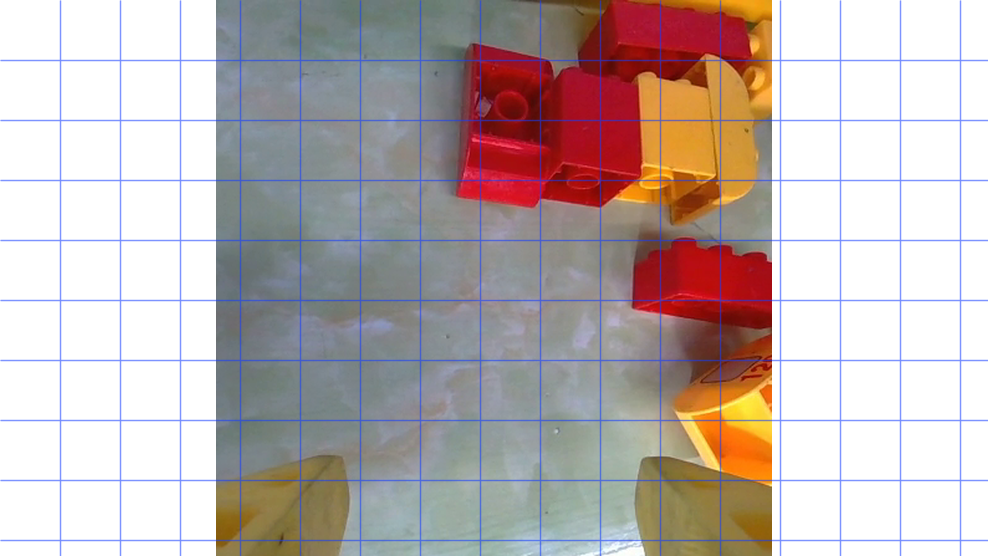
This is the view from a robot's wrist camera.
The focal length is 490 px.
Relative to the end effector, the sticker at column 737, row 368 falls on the right.
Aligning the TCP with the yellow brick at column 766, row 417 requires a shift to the right.
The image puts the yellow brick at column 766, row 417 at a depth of 16.0 cm.
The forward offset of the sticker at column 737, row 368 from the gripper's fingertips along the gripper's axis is 8.2 cm.
